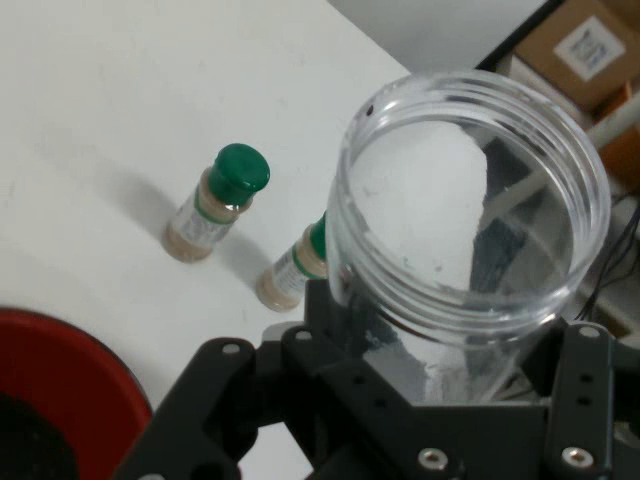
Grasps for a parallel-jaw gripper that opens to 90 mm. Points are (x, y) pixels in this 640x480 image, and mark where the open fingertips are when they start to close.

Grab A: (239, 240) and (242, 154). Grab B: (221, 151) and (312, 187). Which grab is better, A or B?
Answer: A

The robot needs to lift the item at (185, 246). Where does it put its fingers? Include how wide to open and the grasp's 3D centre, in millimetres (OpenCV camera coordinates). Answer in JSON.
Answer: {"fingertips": [[189, 162], [260, 218]], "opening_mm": 59, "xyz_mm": [-64, -32, 404]}

